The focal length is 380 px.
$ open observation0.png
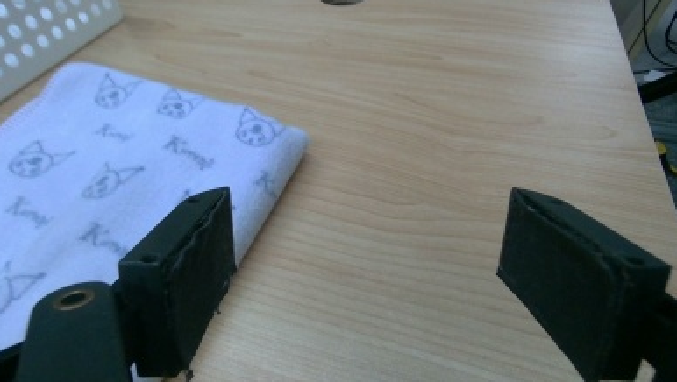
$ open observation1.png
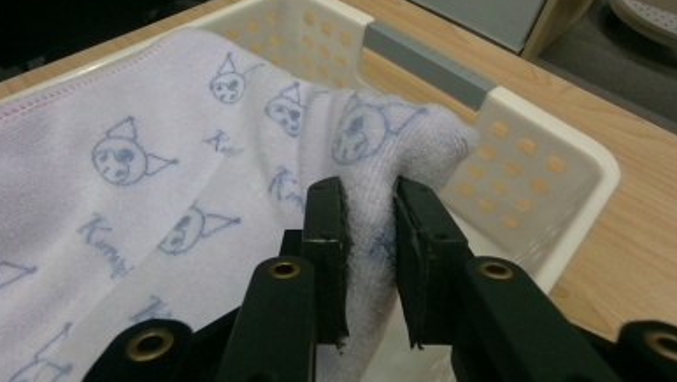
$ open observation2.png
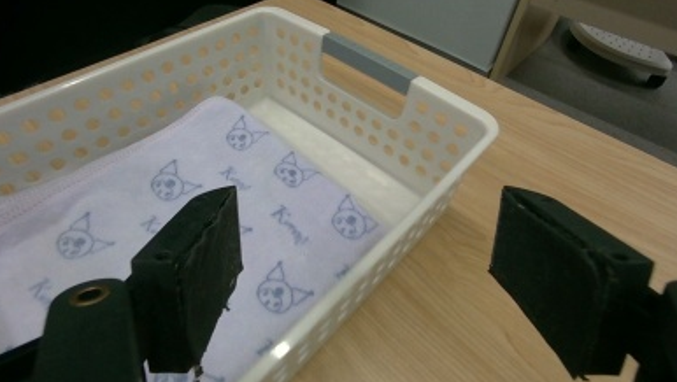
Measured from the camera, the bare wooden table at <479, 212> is 0.282 m away.
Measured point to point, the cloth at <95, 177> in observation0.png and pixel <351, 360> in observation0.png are 0.151 m apart.
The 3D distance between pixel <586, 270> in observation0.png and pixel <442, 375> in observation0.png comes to 0.097 m.
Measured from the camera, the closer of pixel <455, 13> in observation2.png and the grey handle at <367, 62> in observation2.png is the grey handle at <367, 62> in observation2.png.
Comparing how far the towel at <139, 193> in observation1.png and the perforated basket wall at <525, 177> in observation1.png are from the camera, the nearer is the towel.
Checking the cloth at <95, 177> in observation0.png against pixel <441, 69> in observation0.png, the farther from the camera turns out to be pixel <441, 69> in observation0.png.
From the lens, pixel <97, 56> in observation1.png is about 0.315 m away.
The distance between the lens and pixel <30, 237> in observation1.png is 0.115 m.
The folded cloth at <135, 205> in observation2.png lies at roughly 0.231 m from the camera.
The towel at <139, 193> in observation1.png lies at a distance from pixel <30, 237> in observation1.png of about 0.033 m.
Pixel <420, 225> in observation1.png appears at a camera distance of 0.078 m.
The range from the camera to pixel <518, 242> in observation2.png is 0.090 m.
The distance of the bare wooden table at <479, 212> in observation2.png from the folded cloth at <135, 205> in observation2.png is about 0.234 m.
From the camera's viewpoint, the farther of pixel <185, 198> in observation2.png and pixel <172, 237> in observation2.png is pixel <185, 198> in observation2.png.
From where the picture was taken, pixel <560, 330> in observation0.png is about 0.078 m away.
